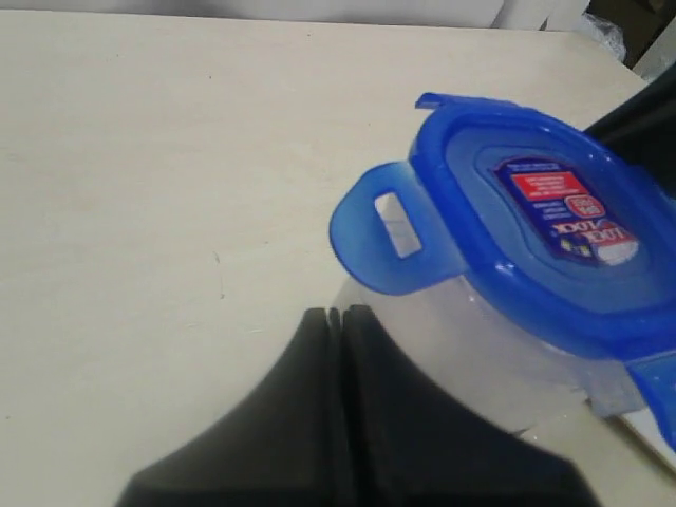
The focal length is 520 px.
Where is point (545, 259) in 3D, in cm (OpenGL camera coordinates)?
(5.1, -0.7, -12.7)

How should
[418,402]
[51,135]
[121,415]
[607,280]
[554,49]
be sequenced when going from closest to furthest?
[418,402]
[607,280]
[121,415]
[51,135]
[554,49]

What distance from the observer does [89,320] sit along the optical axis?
25.3cm

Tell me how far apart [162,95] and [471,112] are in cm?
29.3

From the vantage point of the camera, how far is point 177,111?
382 millimetres

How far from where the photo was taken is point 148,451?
8.83 inches

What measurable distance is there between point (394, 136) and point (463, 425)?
41.7cm

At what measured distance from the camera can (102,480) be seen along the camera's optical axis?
21.1cm

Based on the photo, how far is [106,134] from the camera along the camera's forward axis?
339mm

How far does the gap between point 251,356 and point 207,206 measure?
4.20 inches

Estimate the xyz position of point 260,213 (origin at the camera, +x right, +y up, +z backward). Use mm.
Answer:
(-50, 11, -344)

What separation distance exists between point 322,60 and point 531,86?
31.7 centimetres

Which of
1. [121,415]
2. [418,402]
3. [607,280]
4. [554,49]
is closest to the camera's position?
[418,402]

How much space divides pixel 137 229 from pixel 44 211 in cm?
4.7

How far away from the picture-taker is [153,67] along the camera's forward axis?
1.333 feet

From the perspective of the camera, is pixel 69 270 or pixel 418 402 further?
pixel 69 270

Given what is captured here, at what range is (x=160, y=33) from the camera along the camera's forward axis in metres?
0.440

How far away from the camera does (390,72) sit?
55.7 cm

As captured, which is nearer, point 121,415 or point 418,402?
point 418,402

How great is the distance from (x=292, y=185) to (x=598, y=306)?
27.5 cm

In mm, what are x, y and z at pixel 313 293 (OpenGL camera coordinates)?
(-14, -38, -316)

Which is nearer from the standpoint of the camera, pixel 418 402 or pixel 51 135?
pixel 418 402

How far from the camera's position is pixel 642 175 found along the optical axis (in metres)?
0.165
